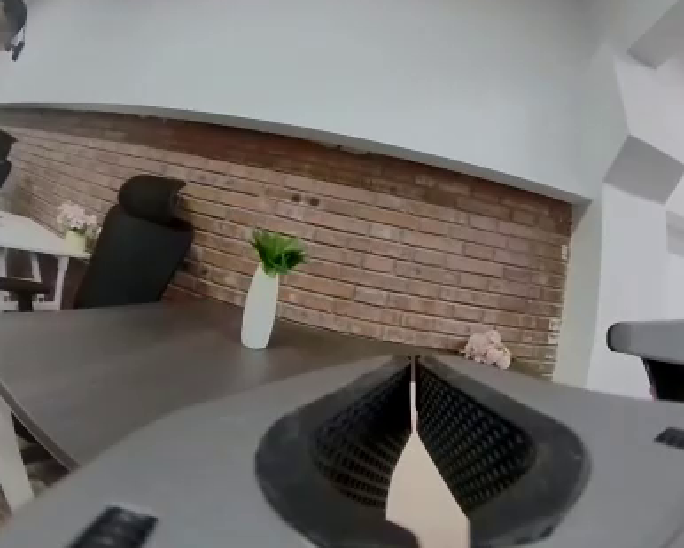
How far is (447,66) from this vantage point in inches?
32.19

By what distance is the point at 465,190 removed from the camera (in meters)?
0.943

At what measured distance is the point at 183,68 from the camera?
3.197 feet

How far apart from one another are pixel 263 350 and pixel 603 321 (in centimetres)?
110.9

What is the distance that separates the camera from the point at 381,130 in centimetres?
85.4

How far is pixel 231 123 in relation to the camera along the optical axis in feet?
3.256

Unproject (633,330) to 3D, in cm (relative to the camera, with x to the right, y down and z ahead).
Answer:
(18.8, 5.1, 11.6)

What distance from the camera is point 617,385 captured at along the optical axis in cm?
67.5

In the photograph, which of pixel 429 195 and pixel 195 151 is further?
pixel 195 151

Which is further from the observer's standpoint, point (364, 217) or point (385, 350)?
point (364, 217)

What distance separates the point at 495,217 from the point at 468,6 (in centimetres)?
108.6

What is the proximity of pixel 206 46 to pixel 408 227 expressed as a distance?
4.099ft

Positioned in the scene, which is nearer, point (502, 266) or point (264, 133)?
point (502, 266)

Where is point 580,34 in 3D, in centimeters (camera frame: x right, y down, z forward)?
(124.0, -128.7, 70.4)

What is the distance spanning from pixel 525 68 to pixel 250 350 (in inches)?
58.20

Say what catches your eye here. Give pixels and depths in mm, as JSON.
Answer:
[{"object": "white vase", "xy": [261, 307], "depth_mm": 688}]

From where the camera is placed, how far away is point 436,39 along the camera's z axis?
821 mm

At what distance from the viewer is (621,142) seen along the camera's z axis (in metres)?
0.551
